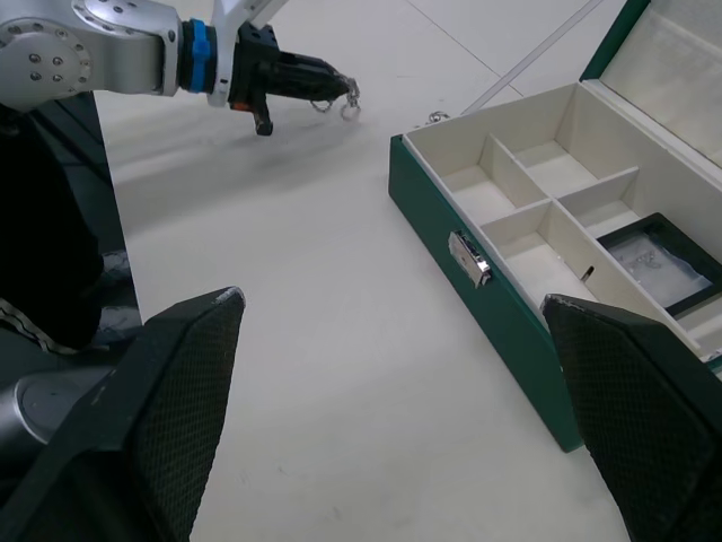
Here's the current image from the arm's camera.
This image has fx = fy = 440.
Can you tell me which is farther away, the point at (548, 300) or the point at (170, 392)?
point at (548, 300)
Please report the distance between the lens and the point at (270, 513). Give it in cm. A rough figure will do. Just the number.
23
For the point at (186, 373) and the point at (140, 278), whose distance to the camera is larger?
point at (140, 278)
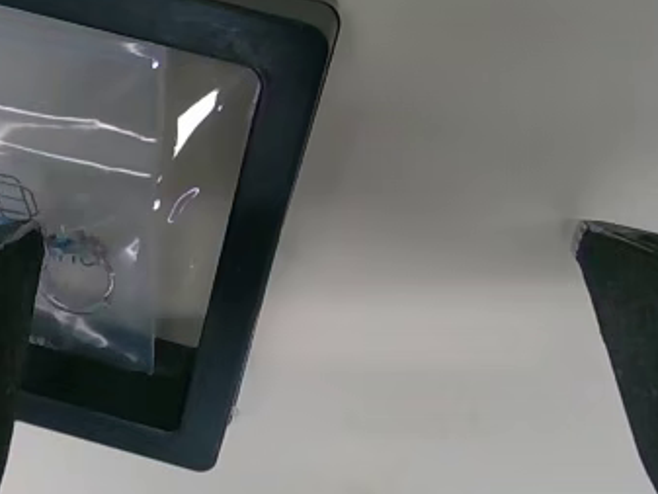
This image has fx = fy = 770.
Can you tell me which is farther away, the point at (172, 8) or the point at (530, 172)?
point at (530, 172)
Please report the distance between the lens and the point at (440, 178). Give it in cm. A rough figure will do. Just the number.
11
